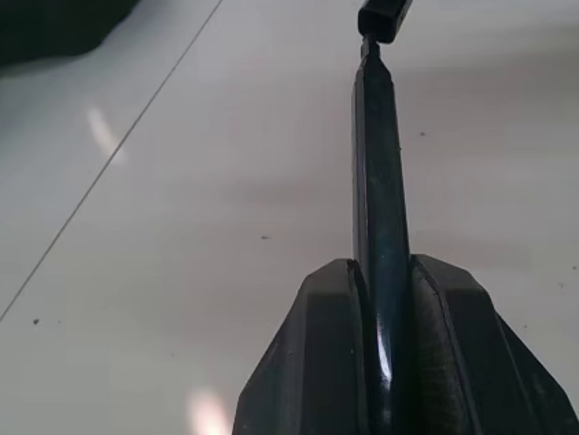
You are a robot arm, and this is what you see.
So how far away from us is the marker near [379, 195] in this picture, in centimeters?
About 10.2 centimeters from the camera.
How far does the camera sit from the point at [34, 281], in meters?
I'd say 0.269 meters.
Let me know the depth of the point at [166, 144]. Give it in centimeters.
Depth: 32.0 centimeters.
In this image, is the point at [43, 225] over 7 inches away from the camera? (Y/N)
Y
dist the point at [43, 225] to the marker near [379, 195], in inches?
Around 9.7 inches.
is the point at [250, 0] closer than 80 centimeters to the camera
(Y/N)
Y
